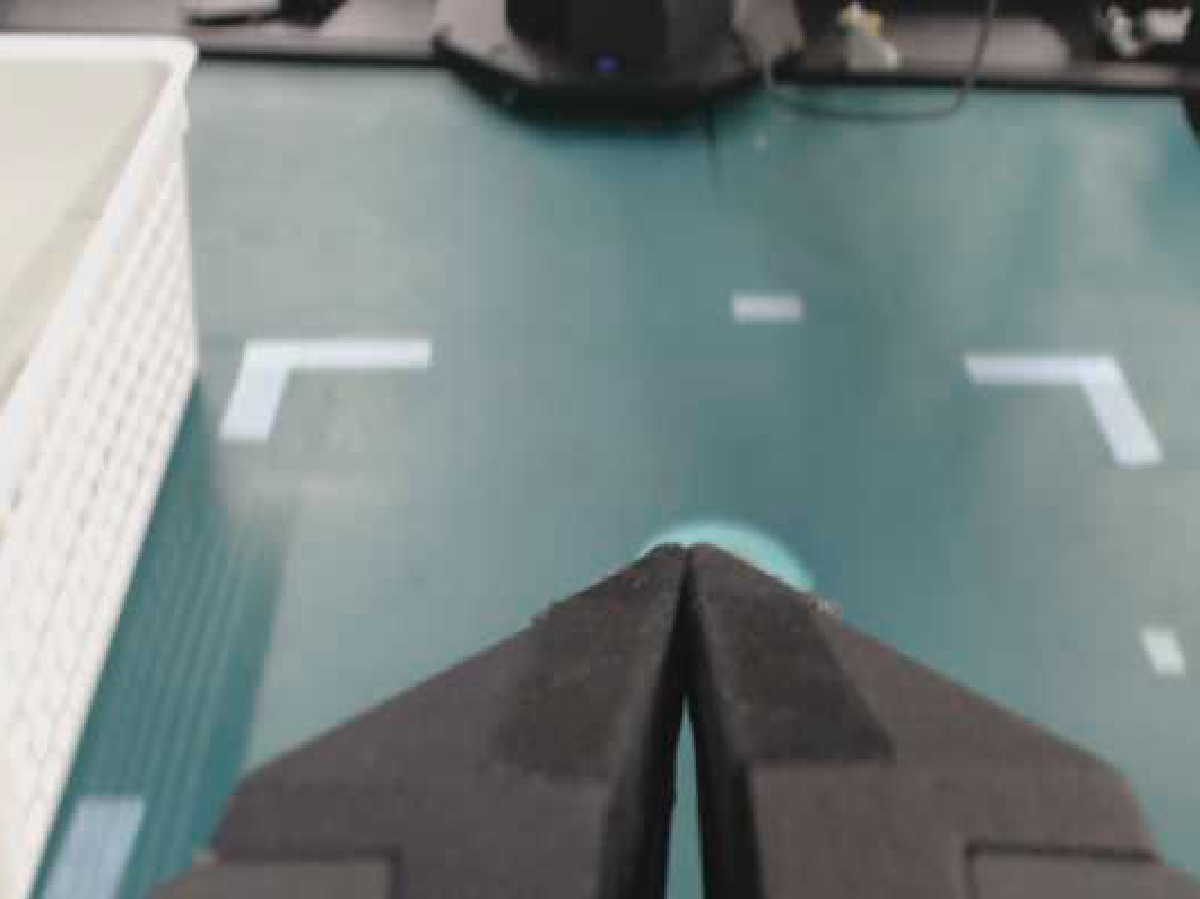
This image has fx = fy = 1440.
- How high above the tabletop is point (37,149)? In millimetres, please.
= 82
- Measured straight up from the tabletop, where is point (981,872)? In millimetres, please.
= 276
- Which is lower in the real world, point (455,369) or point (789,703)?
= point (455,369)
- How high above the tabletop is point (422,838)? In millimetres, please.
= 274
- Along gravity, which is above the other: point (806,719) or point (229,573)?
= point (806,719)
